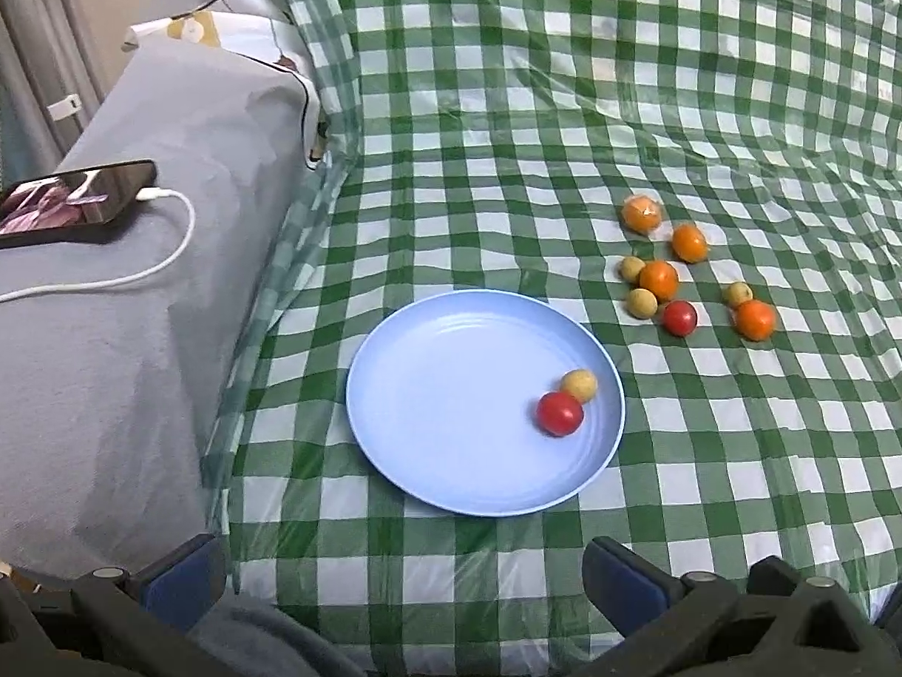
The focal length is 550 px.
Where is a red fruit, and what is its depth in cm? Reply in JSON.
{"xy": [560, 412], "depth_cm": 36.9}
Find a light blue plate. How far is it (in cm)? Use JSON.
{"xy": [445, 385], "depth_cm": 40.6}
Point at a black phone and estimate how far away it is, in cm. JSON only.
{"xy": [67, 205], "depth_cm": 30.3}
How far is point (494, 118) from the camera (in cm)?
60.7
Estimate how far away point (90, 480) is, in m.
0.245
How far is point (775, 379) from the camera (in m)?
0.400
